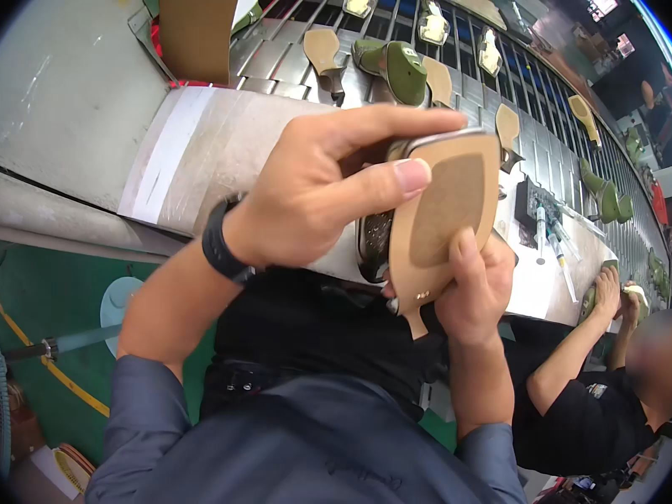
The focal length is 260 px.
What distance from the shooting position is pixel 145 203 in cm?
30.6

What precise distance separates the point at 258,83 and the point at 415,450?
2.056ft

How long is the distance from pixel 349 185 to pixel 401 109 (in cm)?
4.9

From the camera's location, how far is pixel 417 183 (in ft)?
0.400

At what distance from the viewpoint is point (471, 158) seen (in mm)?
129

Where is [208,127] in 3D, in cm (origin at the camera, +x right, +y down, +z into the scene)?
(-19.5, -19.2, 33.1)

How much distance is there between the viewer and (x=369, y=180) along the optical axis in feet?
0.392

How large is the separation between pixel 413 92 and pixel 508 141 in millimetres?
290

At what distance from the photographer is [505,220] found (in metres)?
0.386

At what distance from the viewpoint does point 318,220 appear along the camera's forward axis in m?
0.125

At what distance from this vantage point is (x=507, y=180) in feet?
1.393

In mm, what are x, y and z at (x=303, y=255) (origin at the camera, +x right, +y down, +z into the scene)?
(-18, 2, 143)

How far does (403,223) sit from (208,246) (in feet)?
0.427

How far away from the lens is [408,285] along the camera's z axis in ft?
0.624

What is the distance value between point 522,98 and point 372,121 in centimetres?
76.0

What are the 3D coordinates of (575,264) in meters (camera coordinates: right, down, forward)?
(0.579, 0.026, 0.422)

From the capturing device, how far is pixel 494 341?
201mm

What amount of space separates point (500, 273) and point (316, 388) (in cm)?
29.2
